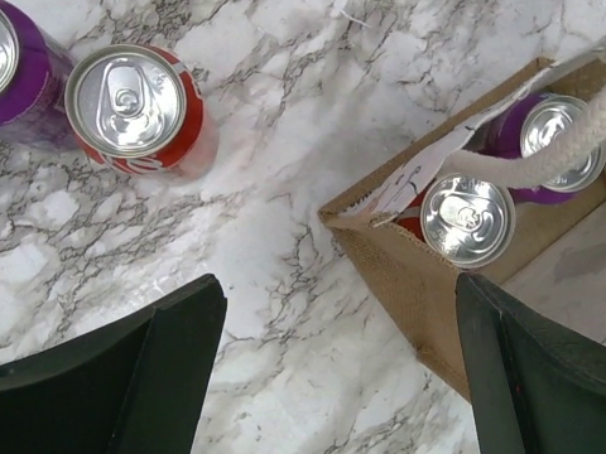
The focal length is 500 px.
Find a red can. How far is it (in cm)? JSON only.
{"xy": [140, 121], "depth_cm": 23.3}
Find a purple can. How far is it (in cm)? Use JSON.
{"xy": [11, 68], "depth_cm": 22.3}
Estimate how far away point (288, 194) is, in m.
0.360
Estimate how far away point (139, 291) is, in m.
0.341
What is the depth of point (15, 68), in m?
0.223
